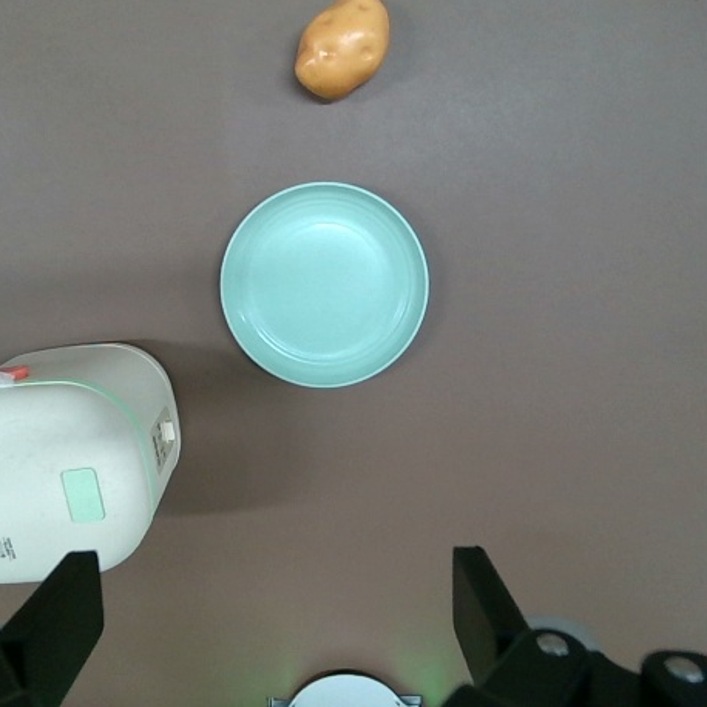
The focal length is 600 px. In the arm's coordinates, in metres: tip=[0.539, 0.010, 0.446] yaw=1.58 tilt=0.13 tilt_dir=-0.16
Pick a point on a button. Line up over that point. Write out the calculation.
Button: pixel (82, 490)
Where the gripper would land: (321, 277)
Error right in the picture: about -0.179 m
Error up in the picture: about -0.129 m
Picture right, in the arm's axes = (cos(yaw), sin(yaw)) = (cos(1.58), sin(1.58)) = (-0.009, 1.000)
Picture up, in the arm's axes = (-sin(yaw), cos(yaw)) = (-1.000, -0.009)
Move = error right * picture right + error up * picture up = -0.179 * (-0.009, 1.000) + (-0.129) * (-1.000, -0.009) = (0.131, -0.178) m
New position = tip + move = (0.539, 0.010) + (0.131, -0.178) = (0.670, -0.168) m
Distance to move = sqrt(0.131^2 + (-0.178)^2) = 0.221 m
Lined up before moving (within 0.02 m)? 0.221 >= 0.02, so no
